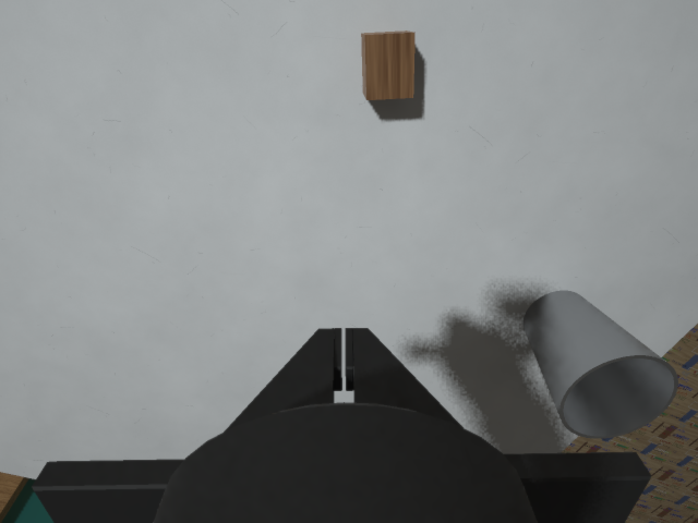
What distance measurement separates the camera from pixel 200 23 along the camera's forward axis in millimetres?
286

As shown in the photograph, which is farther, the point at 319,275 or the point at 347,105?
the point at 319,275

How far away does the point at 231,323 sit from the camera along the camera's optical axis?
406 millimetres

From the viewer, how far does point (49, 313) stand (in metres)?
0.390

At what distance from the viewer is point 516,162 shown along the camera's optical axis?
1.126 feet

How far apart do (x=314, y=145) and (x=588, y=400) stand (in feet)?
1.036

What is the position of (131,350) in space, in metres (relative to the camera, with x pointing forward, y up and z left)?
(0.416, -0.085, 0.207)

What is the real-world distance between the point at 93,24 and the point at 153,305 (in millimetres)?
222

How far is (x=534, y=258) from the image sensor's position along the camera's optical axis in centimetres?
38.8

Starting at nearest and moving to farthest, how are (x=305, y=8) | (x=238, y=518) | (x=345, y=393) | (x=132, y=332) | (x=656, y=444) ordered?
(x=238, y=518), (x=305, y=8), (x=132, y=332), (x=345, y=393), (x=656, y=444)

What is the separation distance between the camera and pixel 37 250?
1.179 feet

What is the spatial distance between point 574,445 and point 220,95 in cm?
172.9

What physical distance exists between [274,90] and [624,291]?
36.0 centimetres

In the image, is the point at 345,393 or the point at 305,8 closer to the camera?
the point at 305,8

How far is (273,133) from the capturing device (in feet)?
1.059

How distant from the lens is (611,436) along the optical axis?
352 millimetres

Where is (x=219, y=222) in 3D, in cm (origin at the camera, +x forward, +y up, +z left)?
(35.6, 3.2, 10.5)
